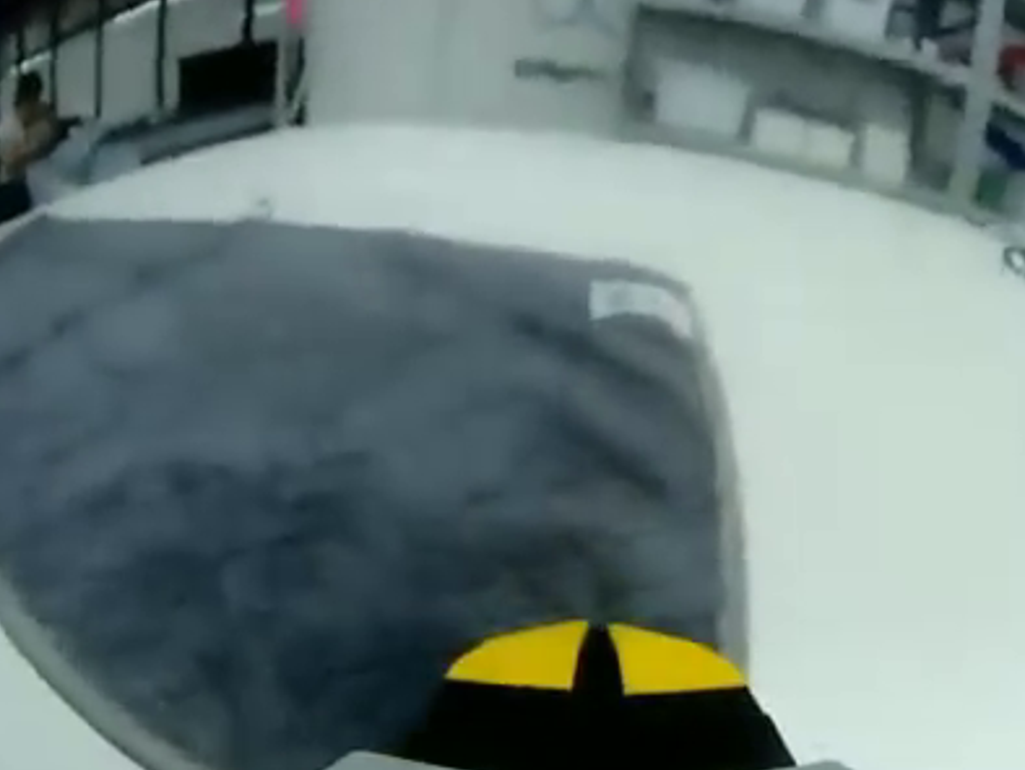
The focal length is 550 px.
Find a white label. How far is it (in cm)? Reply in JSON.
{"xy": [612, 297], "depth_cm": 27.9}
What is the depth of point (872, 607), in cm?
13.3
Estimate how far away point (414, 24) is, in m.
2.30
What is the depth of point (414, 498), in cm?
14.8
